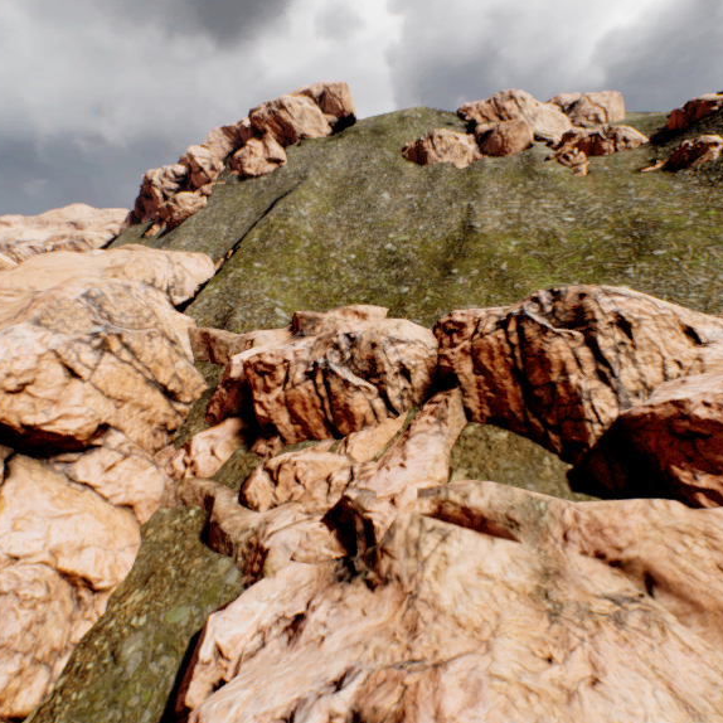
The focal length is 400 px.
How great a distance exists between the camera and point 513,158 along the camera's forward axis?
70827 mm

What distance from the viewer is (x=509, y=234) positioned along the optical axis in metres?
52.3

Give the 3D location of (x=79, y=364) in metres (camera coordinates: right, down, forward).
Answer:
(-22.88, 0.18, 33.15)

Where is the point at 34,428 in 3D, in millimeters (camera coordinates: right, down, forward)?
(-23911, 4867, 30039)

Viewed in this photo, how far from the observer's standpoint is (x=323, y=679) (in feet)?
51.1

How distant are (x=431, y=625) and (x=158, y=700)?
1481 cm

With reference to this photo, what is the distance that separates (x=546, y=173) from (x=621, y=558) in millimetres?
61685

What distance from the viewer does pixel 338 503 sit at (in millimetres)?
27226

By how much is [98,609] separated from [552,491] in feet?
95.5

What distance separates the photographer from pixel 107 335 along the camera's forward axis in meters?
35.3

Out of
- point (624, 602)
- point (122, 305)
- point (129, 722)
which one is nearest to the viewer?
point (624, 602)

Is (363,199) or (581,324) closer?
(581,324)

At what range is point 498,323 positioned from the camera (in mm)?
31179

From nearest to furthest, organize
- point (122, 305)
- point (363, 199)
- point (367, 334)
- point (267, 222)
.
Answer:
point (367, 334) < point (122, 305) < point (267, 222) < point (363, 199)

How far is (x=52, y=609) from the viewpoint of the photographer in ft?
82.8

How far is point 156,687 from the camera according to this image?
21399 millimetres

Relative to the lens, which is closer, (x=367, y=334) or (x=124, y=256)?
(x=367, y=334)

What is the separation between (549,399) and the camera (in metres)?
26.7

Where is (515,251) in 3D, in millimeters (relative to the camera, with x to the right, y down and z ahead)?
(19073, -13679, 49003)

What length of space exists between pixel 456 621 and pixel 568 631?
4.17 metres

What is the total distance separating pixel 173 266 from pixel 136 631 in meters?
47.6

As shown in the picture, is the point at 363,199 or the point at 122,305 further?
the point at 363,199

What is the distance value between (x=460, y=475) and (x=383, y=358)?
11.3m
